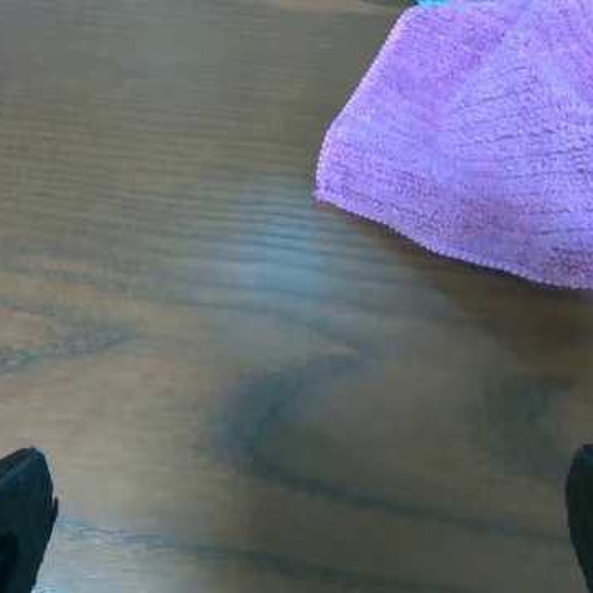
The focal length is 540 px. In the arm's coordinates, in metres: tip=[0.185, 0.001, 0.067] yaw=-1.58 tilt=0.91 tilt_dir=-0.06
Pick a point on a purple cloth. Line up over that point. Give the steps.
Purple cloth: at (531, 140)
Spot straight below the gripper: (283, 523)
Offset right in the picture: about 0.082 m
Offset up in the picture: about 0.122 m
Picture right, in the arm's axes = (cos(yaw), sin(yaw)) = (cos(-1.58), sin(-1.58)) = (-0.009, -1.000)
Picture up, in the arm's axes = (-sin(yaw), cos(yaw)) = (1.000, -0.009)
Move = offset right * picture right + offset up * picture up = 0.082 * (-0.009, -1.000) + 0.122 * (1.000, -0.009) = (0.121, -0.083) m
New position = tip + move = (0.185, 0.001) + (0.121, -0.083) = (0.306, -0.082) m
Distance to move = sqrt(0.121^2 + (-0.083)^2) = 0.147 m
Lined up before the move (within 0.02 m)? 0.147 >= 0.02, so no
